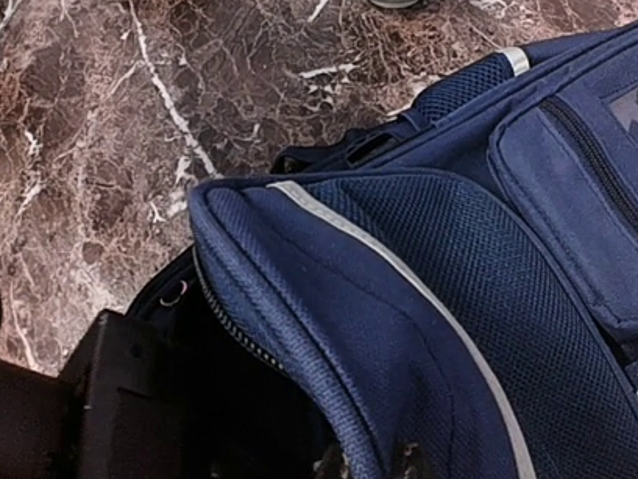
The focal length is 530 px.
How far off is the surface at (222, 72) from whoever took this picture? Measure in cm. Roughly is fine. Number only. 38
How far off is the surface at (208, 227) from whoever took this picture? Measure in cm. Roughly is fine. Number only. 12
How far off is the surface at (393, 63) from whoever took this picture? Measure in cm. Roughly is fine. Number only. 36
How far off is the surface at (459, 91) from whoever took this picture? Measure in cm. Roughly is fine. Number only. 26
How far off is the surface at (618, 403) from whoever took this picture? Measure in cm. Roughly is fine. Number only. 16
